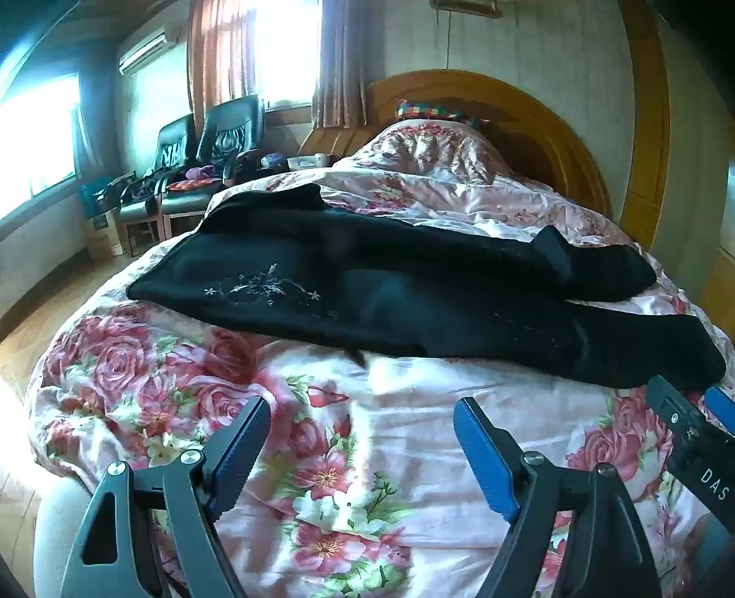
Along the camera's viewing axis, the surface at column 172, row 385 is 20.8 cm out.
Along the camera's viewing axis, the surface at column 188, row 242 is 35.0 cm out.
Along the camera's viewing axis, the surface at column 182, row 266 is 30.2 cm out.
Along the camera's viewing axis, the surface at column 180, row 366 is 22.0 cm out.
